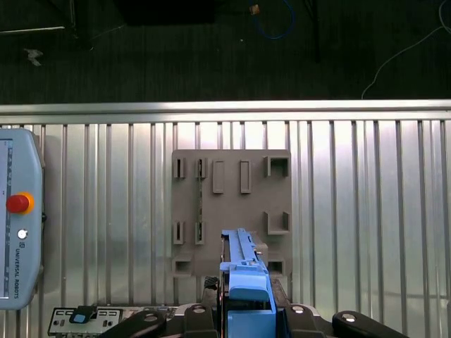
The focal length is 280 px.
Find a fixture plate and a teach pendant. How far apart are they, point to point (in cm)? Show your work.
Fixture plate: at (212, 212), depth ≈ 47.7 cm
Teach pendant: at (17, 219), depth ≈ 44.5 cm
Offset across the image ≈ 31.3 cm
Depth offset = 47.7 − 44.5 = 3.2 cm
Distance = √(offset across the image² + depth offset²) = √(31.3² + 3.2²) = 31.5 cm
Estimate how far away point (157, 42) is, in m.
1.323
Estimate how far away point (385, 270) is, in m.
0.488
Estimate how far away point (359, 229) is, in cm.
49.0
